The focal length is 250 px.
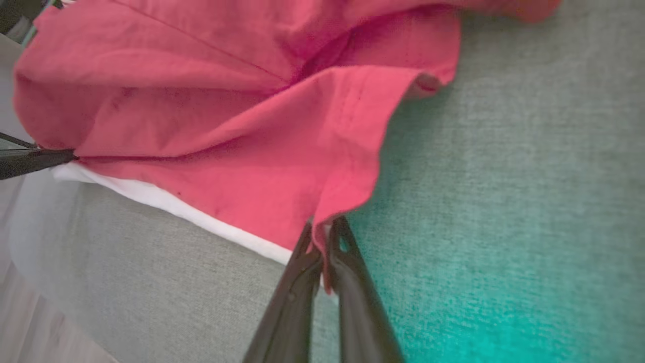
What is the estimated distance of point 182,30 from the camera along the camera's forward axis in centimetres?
10.4

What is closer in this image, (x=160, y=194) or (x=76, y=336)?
(x=160, y=194)

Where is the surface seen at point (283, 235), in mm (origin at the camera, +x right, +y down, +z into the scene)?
(-17, 15, 107)

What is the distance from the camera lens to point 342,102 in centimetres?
8.4

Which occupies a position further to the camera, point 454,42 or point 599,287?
point 454,42

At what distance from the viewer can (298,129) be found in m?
0.107

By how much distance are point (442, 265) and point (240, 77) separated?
0.111m

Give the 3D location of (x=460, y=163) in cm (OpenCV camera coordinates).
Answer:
(4.9, -1.3, 8.7)

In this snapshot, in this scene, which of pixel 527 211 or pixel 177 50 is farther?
pixel 177 50

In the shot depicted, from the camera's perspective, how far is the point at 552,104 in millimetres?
79

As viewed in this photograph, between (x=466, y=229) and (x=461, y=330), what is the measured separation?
3.3 centimetres

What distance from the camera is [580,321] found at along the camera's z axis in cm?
6.7

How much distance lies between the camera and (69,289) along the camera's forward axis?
0.681ft

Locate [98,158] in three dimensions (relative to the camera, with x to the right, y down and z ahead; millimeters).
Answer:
(-168, -33, 181)

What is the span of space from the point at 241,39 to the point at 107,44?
73 millimetres

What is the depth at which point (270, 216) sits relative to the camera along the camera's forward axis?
11.3 cm

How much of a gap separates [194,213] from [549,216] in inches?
5.89

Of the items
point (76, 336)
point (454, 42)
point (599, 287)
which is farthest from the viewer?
point (76, 336)

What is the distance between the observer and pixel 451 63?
92 millimetres

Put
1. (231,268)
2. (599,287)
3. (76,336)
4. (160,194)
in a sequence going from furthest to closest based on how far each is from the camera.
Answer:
1. (76,336)
2. (160,194)
3. (231,268)
4. (599,287)

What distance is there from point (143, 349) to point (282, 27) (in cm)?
19.5

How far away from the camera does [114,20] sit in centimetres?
11.3
